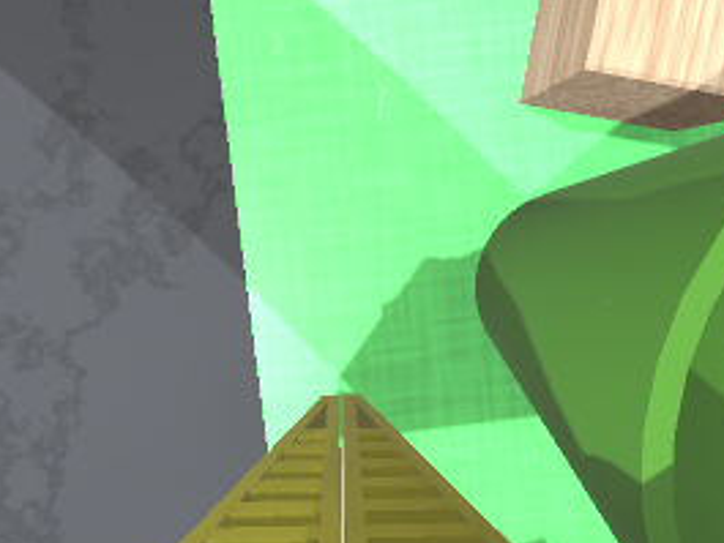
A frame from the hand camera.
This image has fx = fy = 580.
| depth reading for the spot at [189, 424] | 6.6 inches. |
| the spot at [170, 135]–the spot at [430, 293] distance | 3.3 inches. |
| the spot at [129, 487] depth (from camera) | 6.6 inches. |
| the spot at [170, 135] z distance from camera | 6.2 inches. |
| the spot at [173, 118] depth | 6.1 inches. |
